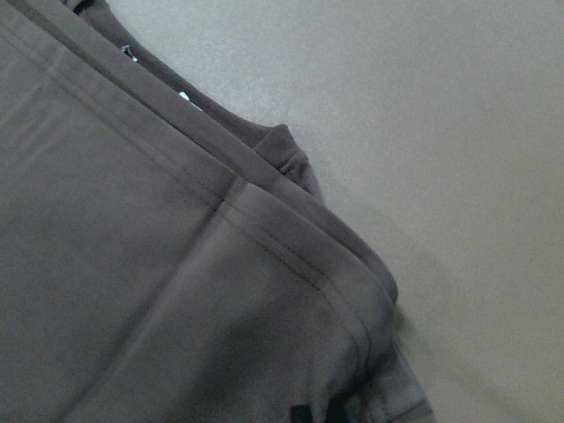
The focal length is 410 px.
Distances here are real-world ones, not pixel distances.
Prompt: From the spot at pixel (141,83), how far is the spot at pixel (151,333)?
Response: 14.1 cm

Prompt: The spot at pixel (248,386) and the spot at pixel (473,82): which of them is farther from the lens?
Response: the spot at pixel (473,82)

Prompt: What depth would a depth sensor at the camera report for the spot at pixel (11,213)?
Response: 22.0 cm

